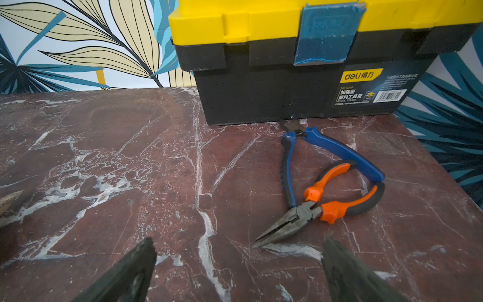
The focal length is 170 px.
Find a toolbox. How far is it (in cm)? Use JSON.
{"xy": [287, 78], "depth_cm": 23.9}
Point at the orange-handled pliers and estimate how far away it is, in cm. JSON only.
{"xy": [339, 206], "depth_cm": 17.8}
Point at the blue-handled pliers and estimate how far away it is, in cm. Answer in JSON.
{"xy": [327, 146], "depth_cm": 24.5}
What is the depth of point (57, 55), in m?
0.407
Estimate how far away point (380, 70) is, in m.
0.235
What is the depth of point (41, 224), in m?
0.208
